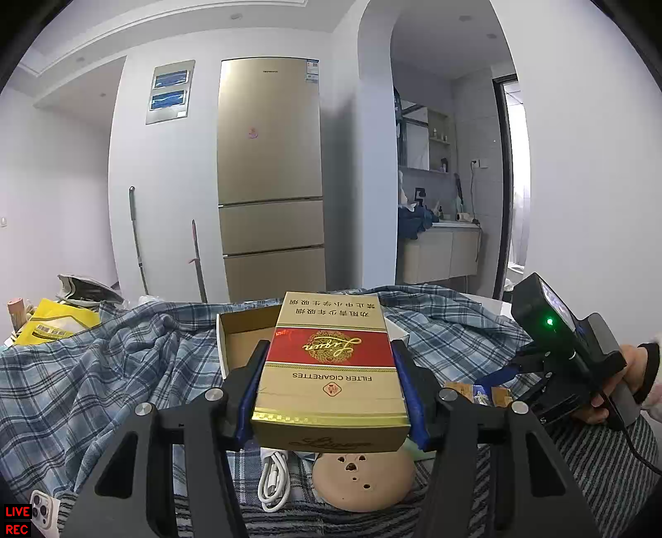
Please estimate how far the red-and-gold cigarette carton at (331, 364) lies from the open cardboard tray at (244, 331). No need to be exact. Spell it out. thirty-five centimetres
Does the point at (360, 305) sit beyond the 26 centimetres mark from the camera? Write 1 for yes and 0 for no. 0
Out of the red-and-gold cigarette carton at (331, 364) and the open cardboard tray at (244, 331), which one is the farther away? the open cardboard tray
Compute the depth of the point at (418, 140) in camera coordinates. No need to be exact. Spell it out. one hundred eighty centimetres
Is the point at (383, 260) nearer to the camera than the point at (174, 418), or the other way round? the point at (174, 418)
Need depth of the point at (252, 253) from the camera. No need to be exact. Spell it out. one hundred twenty-one centimetres
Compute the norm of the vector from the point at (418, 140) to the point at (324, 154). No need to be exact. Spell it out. eighty-three centimetres
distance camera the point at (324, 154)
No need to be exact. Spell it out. one hundred sixty-seven centimetres
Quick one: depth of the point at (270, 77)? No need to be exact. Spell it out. ninety-six centimetres
